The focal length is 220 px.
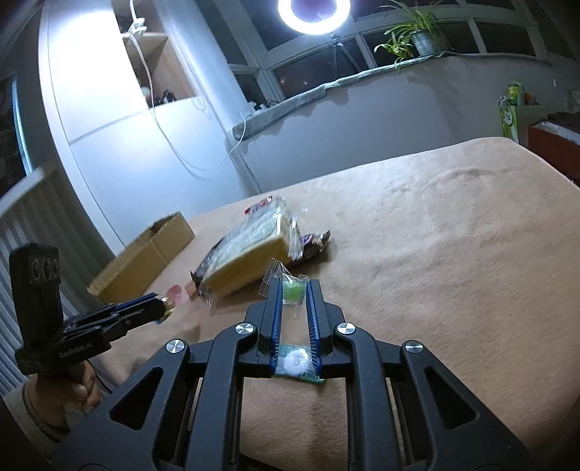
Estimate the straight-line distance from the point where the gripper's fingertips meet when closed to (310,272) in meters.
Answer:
0.082

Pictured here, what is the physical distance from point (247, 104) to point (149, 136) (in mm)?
655

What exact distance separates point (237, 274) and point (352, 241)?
11.9cm

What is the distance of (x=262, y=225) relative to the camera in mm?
215

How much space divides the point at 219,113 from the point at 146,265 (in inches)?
29.77

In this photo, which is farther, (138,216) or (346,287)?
(138,216)

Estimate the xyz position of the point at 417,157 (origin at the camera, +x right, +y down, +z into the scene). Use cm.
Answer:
(21.3, -12.1, 32.2)

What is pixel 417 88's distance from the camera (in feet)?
1.817

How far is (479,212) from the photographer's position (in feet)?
0.525

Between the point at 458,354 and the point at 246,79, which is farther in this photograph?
the point at 246,79

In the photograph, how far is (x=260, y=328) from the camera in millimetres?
81

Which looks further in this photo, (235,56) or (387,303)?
(235,56)

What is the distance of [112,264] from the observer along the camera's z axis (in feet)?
1.329

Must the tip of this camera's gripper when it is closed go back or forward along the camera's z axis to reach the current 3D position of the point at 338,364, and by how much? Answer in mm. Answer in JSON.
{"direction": "back", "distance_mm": 64}

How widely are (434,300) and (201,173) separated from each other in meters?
0.787

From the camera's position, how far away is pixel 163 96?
0.749 metres

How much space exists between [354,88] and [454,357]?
0.789 metres

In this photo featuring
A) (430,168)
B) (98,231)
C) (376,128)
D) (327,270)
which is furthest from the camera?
(376,128)

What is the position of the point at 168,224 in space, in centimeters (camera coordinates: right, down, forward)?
(-24.9, -1.1, 40.3)

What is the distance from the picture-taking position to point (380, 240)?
7.99 inches

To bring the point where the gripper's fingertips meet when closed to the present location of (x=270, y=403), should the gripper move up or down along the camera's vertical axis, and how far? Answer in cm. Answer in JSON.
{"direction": "down", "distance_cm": 7.6}

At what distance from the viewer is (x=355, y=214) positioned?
26.4 cm

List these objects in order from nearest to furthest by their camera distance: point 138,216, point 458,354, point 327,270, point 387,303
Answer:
point 458,354 < point 387,303 < point 327,270 < point 138,216

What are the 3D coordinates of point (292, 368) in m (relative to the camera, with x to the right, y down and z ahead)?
(0.001, 0.091, 0.126)

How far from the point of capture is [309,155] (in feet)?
2.713

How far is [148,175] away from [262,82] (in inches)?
46.66

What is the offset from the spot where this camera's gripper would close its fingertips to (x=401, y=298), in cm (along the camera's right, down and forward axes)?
(7.7, 1.3, 1.0)
